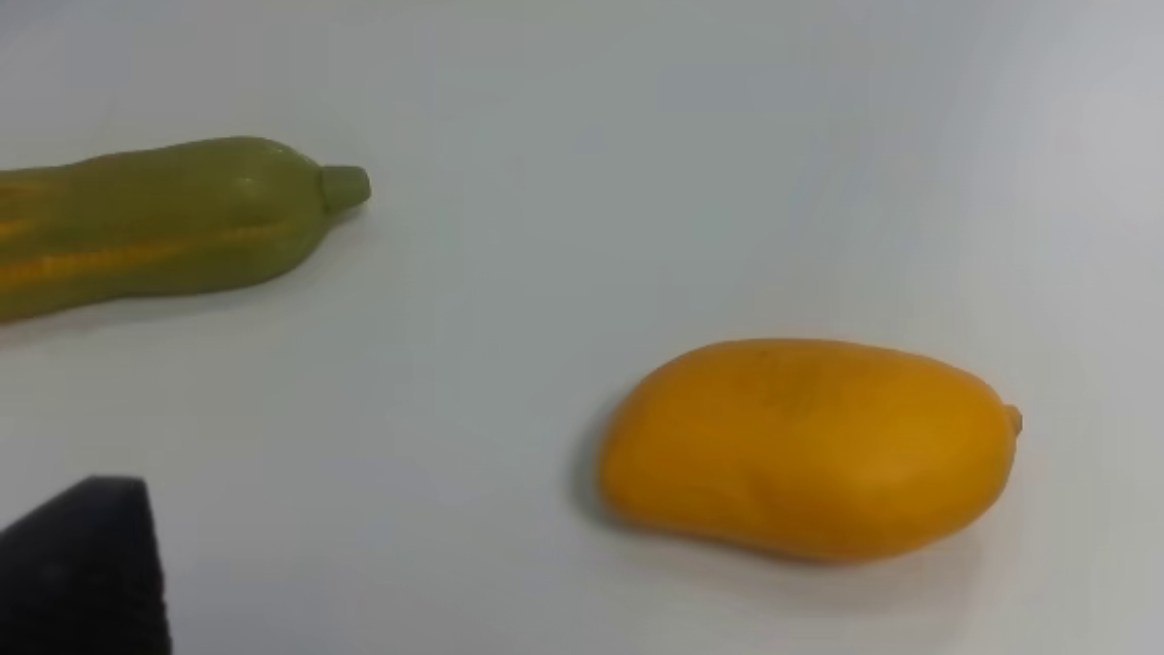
Figure out the length of the fruit @ (801,448). Give it in centimetres. -> ~11.3 cm
Could you tell me whether the fruit @ (801,448) would fit into a gap 3 cm wide? -> No
